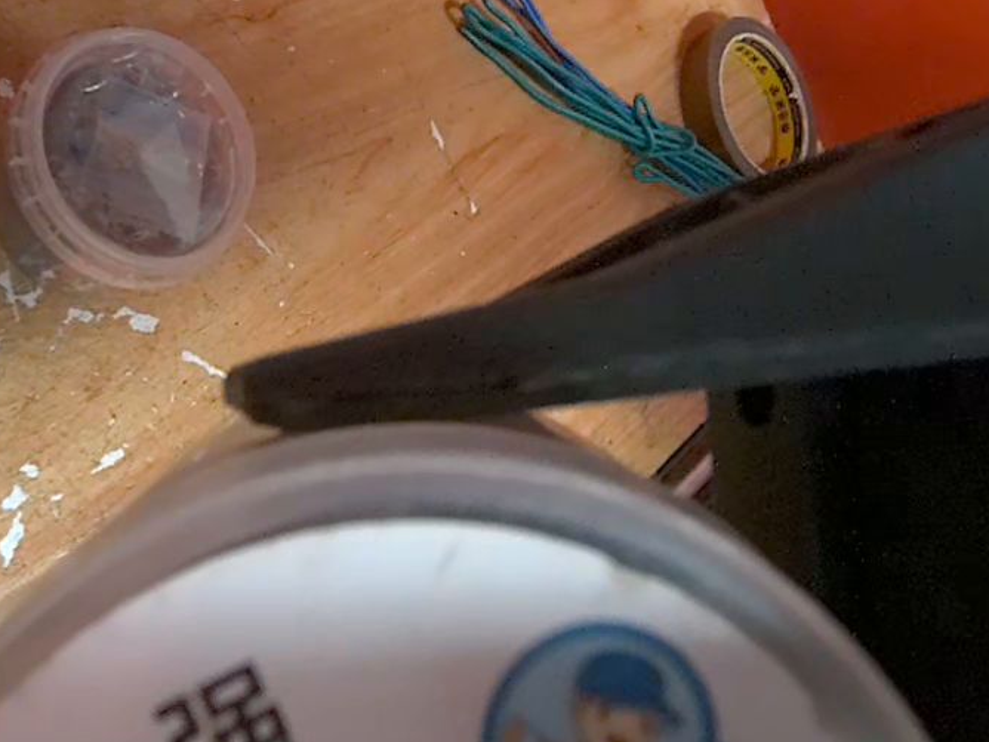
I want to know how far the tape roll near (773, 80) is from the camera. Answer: Roughly 23 inches
